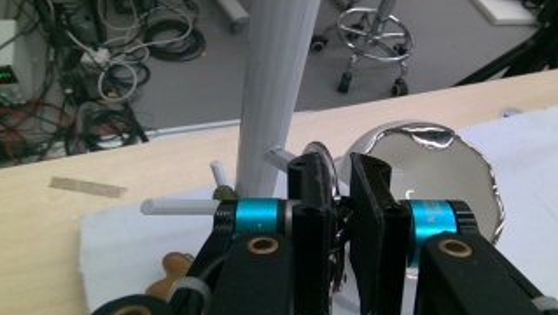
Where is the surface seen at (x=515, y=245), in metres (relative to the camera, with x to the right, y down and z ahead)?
(0.244, 0.091, 0.375)

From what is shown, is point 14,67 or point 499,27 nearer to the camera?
point 14,67

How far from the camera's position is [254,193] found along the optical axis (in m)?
0.184

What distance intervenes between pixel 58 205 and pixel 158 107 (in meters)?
0.947

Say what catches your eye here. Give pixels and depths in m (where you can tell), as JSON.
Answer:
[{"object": "white peg stand", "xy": [277, 81], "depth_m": 0.129}, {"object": "brown wooden charm", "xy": [170, 273]}]

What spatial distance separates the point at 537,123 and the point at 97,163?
54.6 cm

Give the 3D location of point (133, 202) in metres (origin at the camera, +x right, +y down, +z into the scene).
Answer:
(-0.137, 0.043, 0.366)

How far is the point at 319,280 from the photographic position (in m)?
0.084

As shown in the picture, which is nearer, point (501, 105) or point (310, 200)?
point (310, 200)

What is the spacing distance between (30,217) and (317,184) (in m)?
0.342

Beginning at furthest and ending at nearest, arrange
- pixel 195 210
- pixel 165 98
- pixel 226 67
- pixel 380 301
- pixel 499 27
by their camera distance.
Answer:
pixel 499 27 → pixel 226 67 → pixel 165 98 → pixel 195 210 → pixel 380 301

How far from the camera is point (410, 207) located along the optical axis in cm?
8.5

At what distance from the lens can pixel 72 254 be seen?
0.329m

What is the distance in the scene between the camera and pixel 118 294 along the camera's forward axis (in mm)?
298

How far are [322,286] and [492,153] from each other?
44.5 centimetres

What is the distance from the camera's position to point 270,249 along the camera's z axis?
0.071 metres

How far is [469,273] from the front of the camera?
2.44 inches

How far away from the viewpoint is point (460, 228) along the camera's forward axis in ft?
0.264
